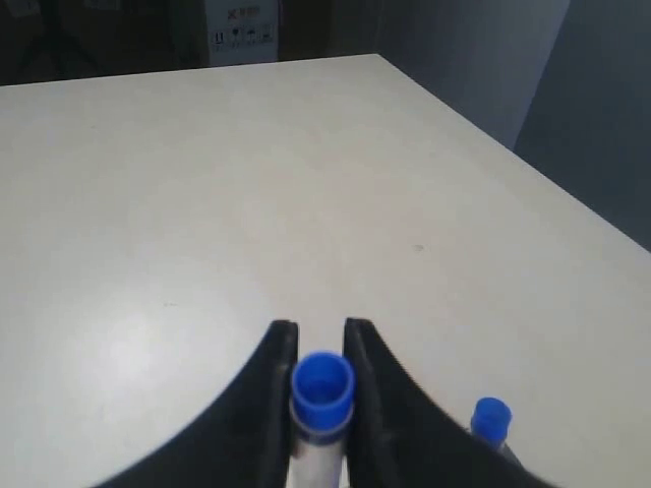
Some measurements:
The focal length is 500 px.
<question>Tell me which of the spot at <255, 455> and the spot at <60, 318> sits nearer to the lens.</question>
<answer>the spot at <255, 455></answer>
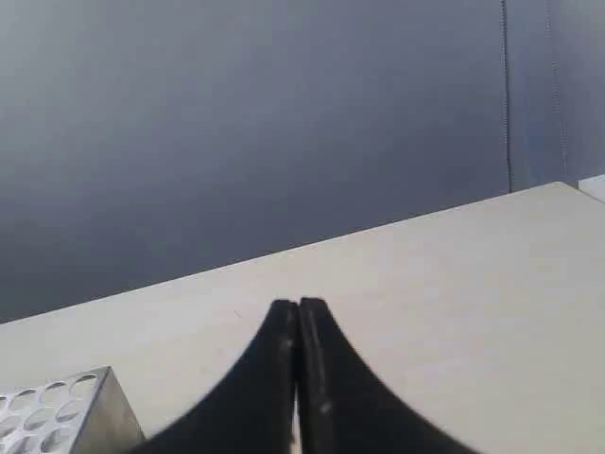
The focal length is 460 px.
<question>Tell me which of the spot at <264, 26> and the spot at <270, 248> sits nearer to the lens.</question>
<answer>the spot at <264, 26></answer>
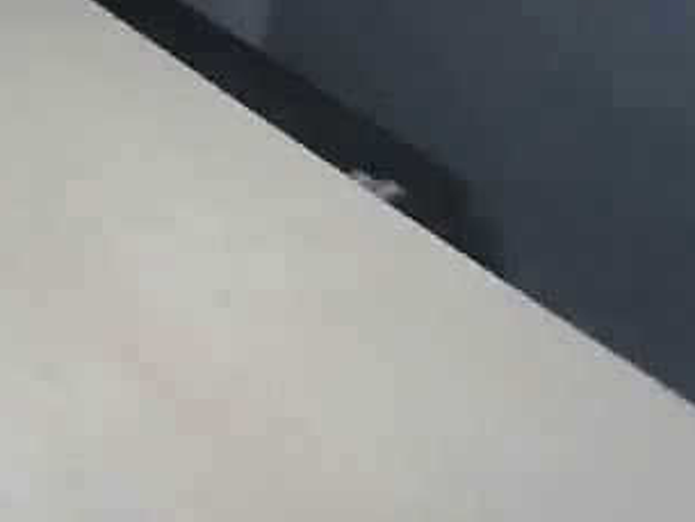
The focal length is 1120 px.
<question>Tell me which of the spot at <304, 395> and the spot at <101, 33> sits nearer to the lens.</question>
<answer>the spot at <304, 395></answer>
